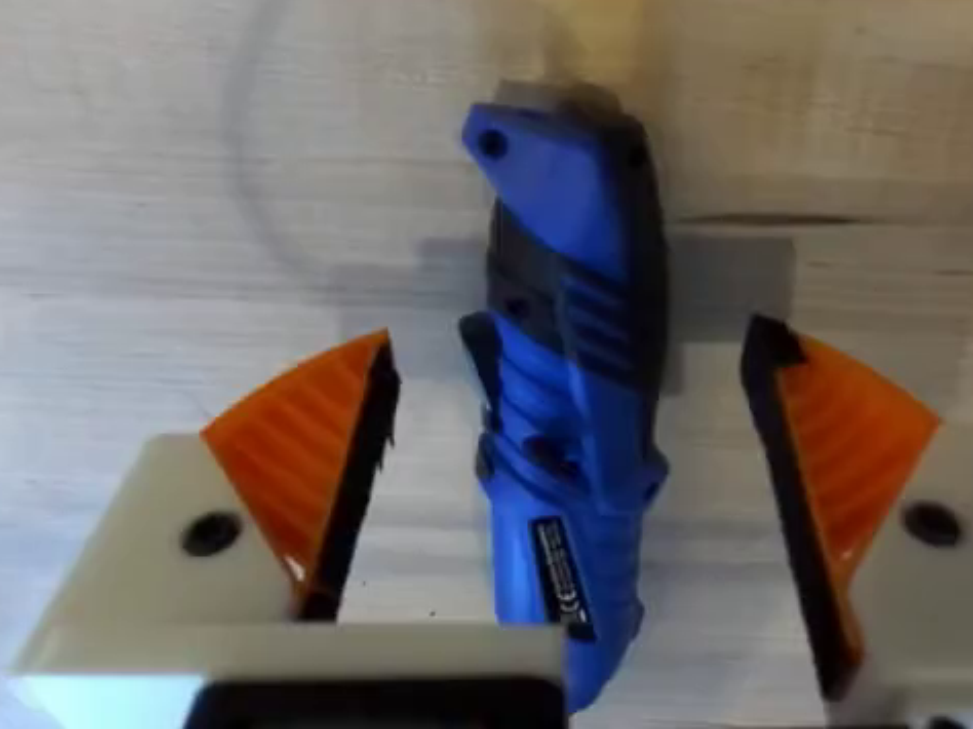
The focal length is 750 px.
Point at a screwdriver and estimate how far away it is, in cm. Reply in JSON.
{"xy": [565, 380], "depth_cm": 18.9}
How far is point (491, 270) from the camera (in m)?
0.20
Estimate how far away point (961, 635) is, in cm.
9.3
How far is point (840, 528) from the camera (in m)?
0.11
